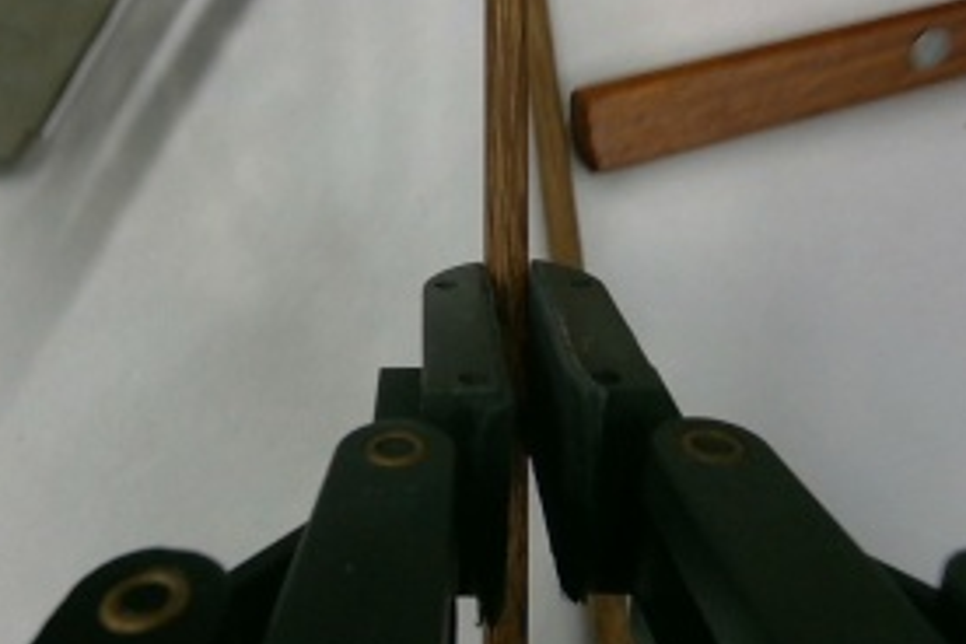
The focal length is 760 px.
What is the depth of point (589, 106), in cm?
13.6
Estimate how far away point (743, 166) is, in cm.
14.6
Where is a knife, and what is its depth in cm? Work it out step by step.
Pixel: (642, 117)
Edges: (874, 23), (891, 91)
Size in the image = √((891 - 874)² + (91 - 23)²) = 70 px
Real size ≈ 1.2 cm
Depth = focal length × real size / size in the image = 760 × 1.2 / 70 = 13.0 cm
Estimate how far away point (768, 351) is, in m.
0.146
